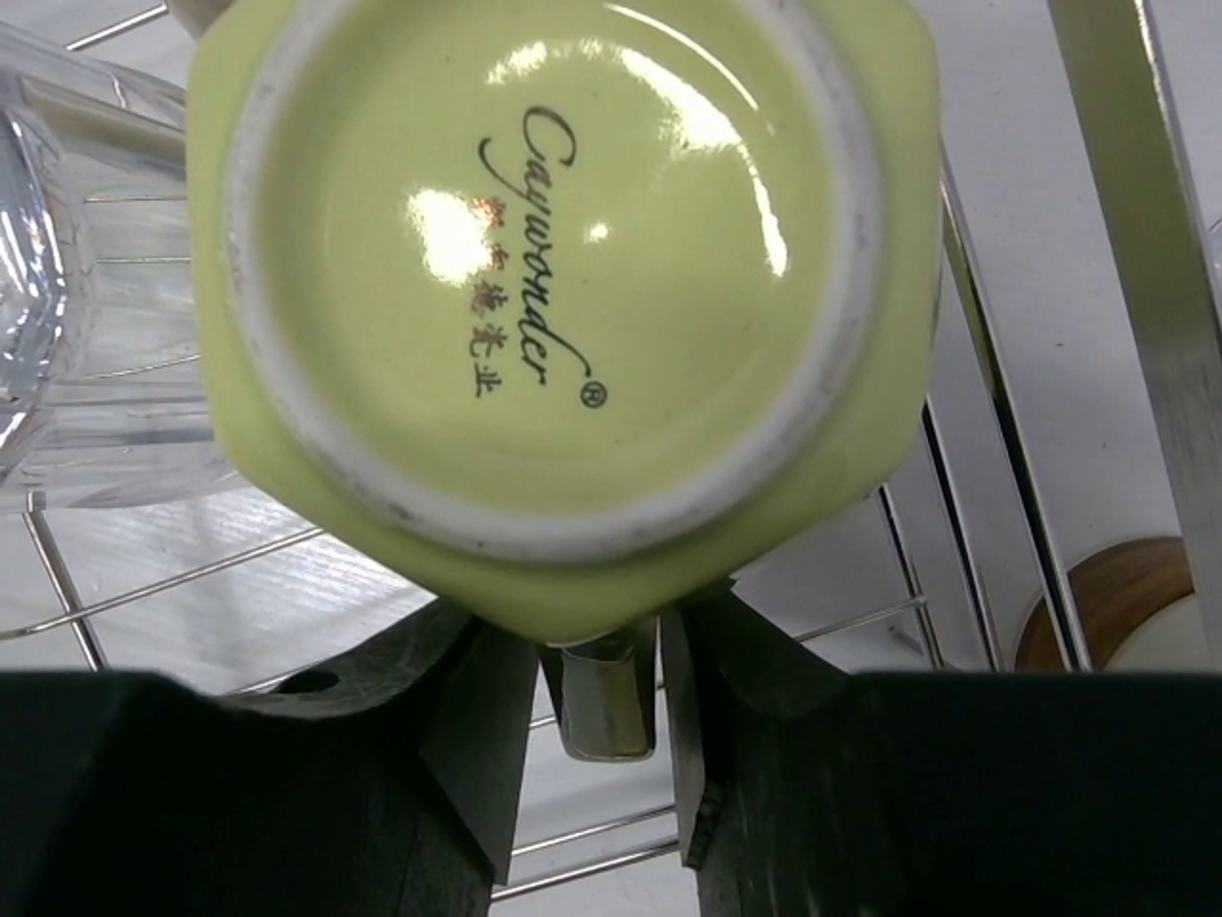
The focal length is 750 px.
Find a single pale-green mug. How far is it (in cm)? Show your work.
Position in the image: (573, 287)
Edges: (199, 322), (932, 322)
Size in the image = 932 − 199 = 733 px
Physical size ≈ 6.0 cm
Distance = focal length × physical size ÷ size in the image = 750 × 6.0 ÷ 733 = 6.1 cm
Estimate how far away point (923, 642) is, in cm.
19.6
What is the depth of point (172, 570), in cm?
20.5
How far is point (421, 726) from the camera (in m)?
0.071
